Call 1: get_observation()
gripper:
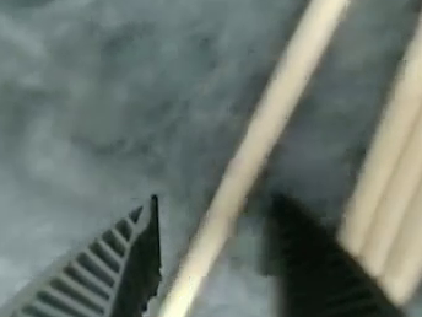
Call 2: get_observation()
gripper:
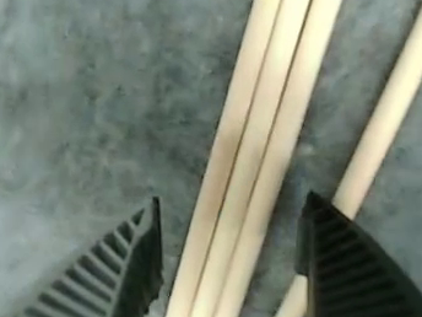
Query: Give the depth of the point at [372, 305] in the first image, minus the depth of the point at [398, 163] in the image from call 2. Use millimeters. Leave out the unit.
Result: -25
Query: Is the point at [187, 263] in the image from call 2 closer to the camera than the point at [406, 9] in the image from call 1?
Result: no
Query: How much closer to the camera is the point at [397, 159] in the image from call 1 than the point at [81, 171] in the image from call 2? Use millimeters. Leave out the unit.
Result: 22
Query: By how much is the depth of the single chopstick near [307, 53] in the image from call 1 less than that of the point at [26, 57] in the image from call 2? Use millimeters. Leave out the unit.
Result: 20
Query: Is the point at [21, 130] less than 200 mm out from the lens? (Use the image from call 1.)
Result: yes
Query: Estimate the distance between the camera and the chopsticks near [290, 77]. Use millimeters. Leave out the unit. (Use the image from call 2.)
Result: 117
